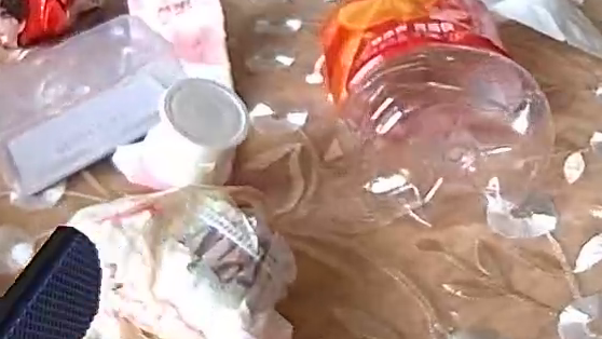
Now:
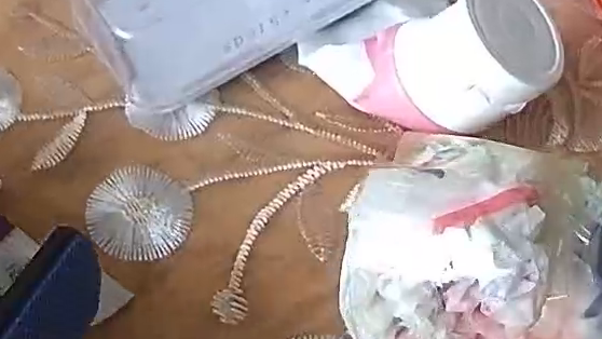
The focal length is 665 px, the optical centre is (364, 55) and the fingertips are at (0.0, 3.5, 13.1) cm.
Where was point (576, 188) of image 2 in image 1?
[199, 203]
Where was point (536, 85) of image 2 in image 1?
[216, 150]
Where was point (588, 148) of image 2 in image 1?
[314, 204]
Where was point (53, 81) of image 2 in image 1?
out of view
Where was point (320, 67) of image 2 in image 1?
[116, 159]
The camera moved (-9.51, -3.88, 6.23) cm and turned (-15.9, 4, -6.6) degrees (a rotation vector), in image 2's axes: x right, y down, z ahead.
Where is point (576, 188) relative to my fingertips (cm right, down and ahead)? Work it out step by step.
In image 1: (199, 203)
Lens distortion: large, but it mostly cancels out here
Without the rotation = (199, 203) rotated by (15.9, -4, 6.6) degrees = (147, -5)
Disparity in x = 147 - 576 = -429 px
Pixels from centre = 147 - 364 = -217 px
Depth = (focal length * move right - pixels from centre * move ahead) / disparity = (665 * (-9.51) - (-217) * 6.23) / (-429) = (-6324.15 - (-1351.91)) / (-429) = -4972.24 / (-429) = 11.6 cm
Right of the camera ≈ 3.9 cm
Down from the camera ≈ 2.4 cm
From the fingertips = (right, down, depth) - fingertips = (3.9, 2.4, 11.6) - (0.0, 3.5, 13.1) = (3.9, -1.1, -1.5) cm
If I closed now, would that point be between the fingertips? maybe
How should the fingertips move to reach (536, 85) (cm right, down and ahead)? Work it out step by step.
In image 1: (216, 150)
Lens distortion: small
Without the rotation = (216, 150) rotated by (15.9, -4, 6.6) degrees = (166, -56)
Disparity in x = 166 - 536 = -370 px
Pixels from centre = 166 - 364 = -198 px
Depth = (focal length * move right - pixels from centre * move ahead) / disparity = (665 * (-9.51) - (-198) * 6.23) / (-370) = (-6324.15 - (-1233.54)) / (-370) = -5090.61 / (-370) = 13.8 cm
Right of the camera = (x - centre x) * depth / focal length = (536 - 364) * 13.8 / 665 = 3.6 cm
Down from the camera = (y - centre y) * depth / focal length = (85 - 55) * 13.8 / 665 = 0.6 cm
From the fingertips = (right, down, depth) - fingertips = (3.6, 0.6, 13.8) - (0.0, 3.5, 13.1) = (3.6, -2.9, 0.7) cm
If I closed now, would that point be between the fingertips? no
